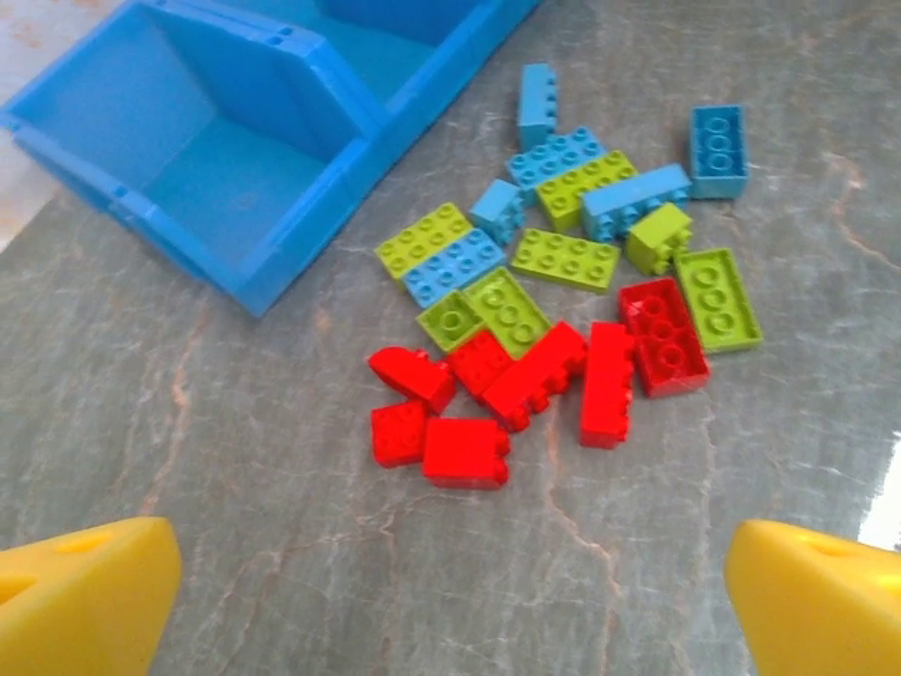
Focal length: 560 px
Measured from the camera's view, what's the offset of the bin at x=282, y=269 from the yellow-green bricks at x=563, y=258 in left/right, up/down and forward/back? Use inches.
7.3 in to the left; 0.2 in down; 0.4 in forward
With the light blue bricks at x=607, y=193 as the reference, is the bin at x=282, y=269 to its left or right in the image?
left
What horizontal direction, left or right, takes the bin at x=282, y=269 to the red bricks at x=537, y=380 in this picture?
right
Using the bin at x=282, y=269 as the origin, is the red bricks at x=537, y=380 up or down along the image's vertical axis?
down
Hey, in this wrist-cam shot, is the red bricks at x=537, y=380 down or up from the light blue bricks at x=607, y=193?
down
